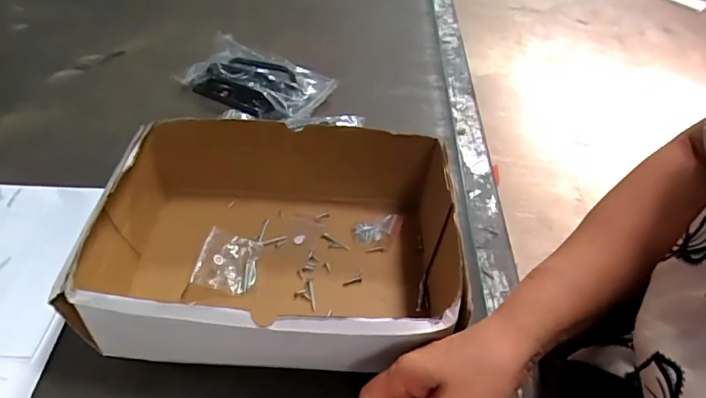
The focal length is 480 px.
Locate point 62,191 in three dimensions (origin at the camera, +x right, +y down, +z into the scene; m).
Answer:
(-0.311, -0.008, 0.514)

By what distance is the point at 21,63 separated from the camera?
68.7 centimetres

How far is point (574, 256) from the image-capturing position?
0.338 metres

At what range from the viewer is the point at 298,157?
0.495 m

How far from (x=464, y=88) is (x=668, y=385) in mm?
574

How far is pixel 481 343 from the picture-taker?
12.18 inches

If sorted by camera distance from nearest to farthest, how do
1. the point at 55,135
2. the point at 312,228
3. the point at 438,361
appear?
the point at 438,361 → the point at 312,228 → the point at 55,135

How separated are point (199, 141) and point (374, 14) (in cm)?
75.8

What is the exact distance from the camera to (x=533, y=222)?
1.687 metres

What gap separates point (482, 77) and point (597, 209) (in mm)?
2036

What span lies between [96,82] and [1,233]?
248mm

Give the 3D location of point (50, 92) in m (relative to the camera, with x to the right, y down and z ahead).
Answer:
(-0.399, -0.140, 0.633)

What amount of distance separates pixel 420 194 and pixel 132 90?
0.399 m

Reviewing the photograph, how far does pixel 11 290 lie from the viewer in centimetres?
43.1

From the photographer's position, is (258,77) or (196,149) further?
(258,77)

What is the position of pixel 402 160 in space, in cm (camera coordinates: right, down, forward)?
(5.1, -4.0, 50.0)

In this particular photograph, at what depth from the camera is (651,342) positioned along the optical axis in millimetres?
255

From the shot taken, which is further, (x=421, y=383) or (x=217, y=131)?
(x=217, y=131)

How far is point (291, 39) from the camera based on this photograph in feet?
3.539

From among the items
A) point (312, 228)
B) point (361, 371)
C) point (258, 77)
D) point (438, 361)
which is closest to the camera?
point (438, 361)

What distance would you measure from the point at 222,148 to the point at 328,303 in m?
0.186

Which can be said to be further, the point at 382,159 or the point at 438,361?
the point at 382,159

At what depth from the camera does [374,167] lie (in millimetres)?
506
